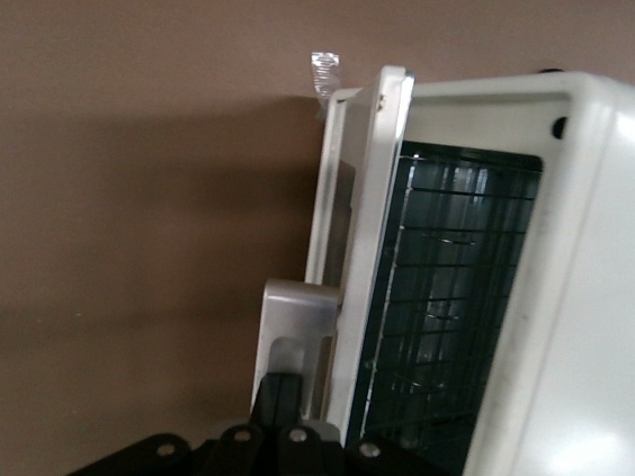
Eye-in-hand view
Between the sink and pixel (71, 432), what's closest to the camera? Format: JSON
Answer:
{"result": null}
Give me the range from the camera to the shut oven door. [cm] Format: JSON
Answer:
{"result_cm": null}
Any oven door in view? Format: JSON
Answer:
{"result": true}
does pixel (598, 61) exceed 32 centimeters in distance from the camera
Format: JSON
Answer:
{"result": true}
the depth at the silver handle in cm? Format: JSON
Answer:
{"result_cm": 15.5}
